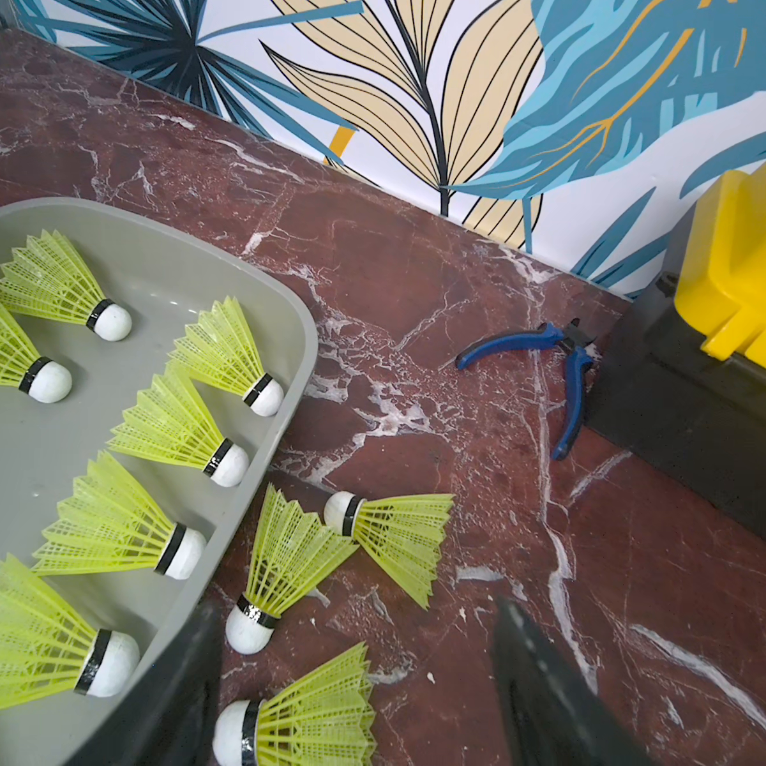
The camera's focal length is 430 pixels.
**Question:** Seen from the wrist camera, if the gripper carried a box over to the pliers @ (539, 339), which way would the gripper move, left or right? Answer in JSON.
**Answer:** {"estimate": "right"}

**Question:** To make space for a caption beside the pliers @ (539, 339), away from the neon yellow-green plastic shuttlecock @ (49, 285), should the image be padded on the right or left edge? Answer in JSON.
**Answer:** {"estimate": "right"}

